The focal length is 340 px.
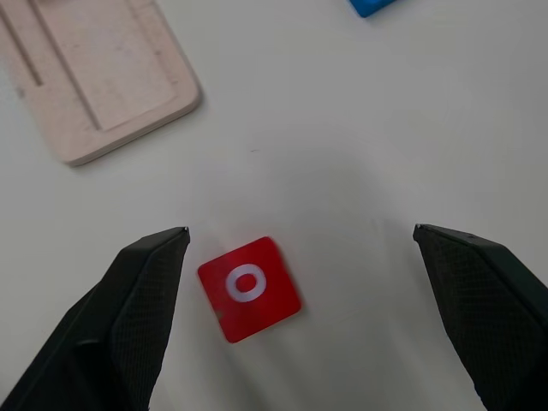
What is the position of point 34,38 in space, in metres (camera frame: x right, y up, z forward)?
(-0.087, 0.062, 0.126)

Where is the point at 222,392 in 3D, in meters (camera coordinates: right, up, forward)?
(-0.016, -0.064, 0.115)

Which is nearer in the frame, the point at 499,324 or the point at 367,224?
the point at 499,324

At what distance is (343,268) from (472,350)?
55 mm

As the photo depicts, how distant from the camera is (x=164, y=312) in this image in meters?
0.082

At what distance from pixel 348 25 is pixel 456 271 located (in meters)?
0.111

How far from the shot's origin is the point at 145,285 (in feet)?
0.227

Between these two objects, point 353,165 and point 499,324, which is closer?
point 499,324

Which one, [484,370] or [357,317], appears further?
[357,317]

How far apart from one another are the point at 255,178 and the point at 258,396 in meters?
0.078

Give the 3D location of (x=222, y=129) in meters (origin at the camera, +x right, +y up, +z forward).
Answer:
(-0.018, 0.030, 0.135)

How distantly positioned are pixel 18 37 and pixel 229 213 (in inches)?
4.01

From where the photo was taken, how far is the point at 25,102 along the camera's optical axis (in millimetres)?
127

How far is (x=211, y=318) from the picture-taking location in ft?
0.386

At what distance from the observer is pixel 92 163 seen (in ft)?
0.426

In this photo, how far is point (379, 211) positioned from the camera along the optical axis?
0.433 feet

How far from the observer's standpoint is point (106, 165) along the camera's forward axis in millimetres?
131

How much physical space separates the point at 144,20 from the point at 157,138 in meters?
0.047

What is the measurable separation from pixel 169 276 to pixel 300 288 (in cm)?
5.4

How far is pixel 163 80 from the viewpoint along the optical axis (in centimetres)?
13.0
